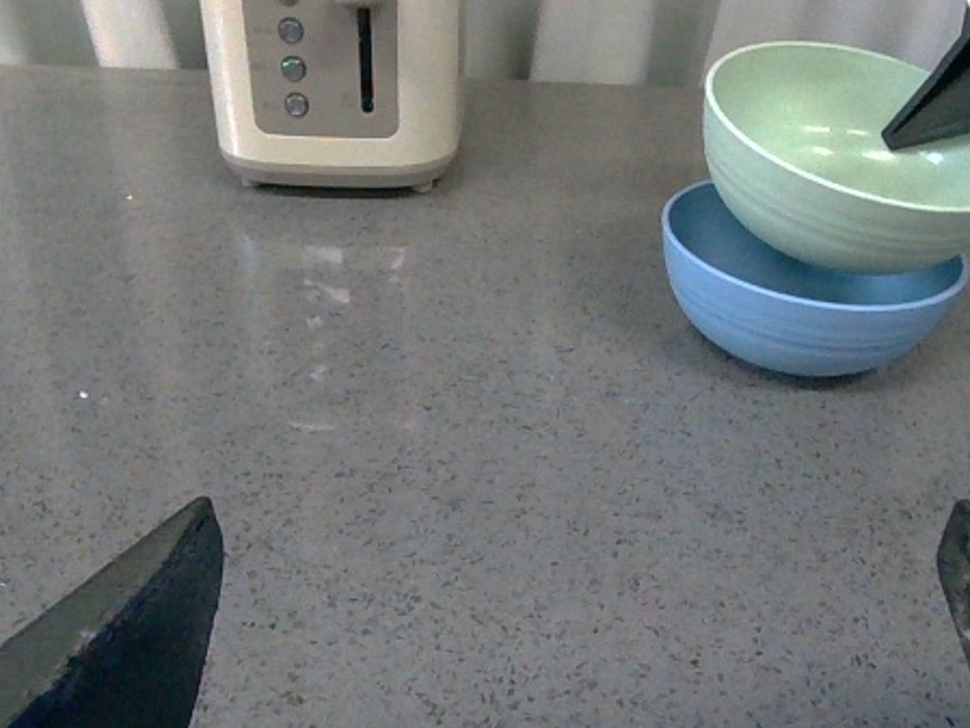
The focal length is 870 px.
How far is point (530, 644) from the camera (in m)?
0.264
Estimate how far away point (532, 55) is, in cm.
76.1
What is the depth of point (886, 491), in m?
0.329
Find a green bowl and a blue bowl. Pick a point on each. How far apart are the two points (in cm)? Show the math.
Green bowl: at (798, 111), depth ≈ 42.7 cm
Blue bowl: at (791, 316), depth ≈ 34.3 cm
Offset in the image plane ≈ 11.0 cm
Depth offset = 42.7 - 34.3 = 8.4 cm
Distance = sqrt(offset in the image plane^2 + depth offset^2) = sqrt(11.0^2 + 8.4^2) = 13.8 cm
